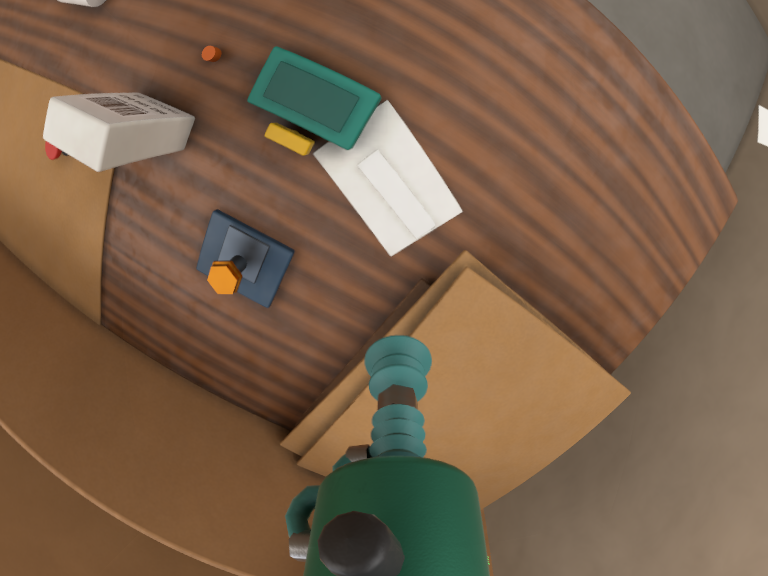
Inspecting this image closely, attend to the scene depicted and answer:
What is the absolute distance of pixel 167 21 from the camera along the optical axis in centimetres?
30.7

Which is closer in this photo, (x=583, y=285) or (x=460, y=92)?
(x=460, y=92)

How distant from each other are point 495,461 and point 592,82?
67.4 cm

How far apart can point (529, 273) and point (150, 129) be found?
557mm

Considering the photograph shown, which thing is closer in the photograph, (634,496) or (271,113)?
(271,113)

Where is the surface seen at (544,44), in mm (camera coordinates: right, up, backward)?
(212, 322, -324)

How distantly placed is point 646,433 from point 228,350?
1522 millimetres

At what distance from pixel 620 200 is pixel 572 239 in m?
0.106

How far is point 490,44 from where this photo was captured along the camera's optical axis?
33.3cm

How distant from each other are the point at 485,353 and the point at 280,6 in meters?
0.559

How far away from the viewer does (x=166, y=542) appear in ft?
1.110

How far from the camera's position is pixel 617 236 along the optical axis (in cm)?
44.2

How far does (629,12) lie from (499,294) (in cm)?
140.7

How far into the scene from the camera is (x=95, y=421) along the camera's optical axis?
1.345 ft

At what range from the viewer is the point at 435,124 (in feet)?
1.275

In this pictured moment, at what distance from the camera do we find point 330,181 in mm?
428

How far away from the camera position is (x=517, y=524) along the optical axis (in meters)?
1.325

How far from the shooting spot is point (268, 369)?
1.925ft

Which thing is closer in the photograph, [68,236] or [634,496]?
[68,236]

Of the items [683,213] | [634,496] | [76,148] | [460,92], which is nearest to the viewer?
[76,148]

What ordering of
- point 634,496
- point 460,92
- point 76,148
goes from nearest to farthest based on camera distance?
point 76,148, point 460,92, point 634,496

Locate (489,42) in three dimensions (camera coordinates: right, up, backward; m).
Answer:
(0.135, 0.313, -0.332)

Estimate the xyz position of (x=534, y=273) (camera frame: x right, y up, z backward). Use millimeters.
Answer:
(232, 22, -479)
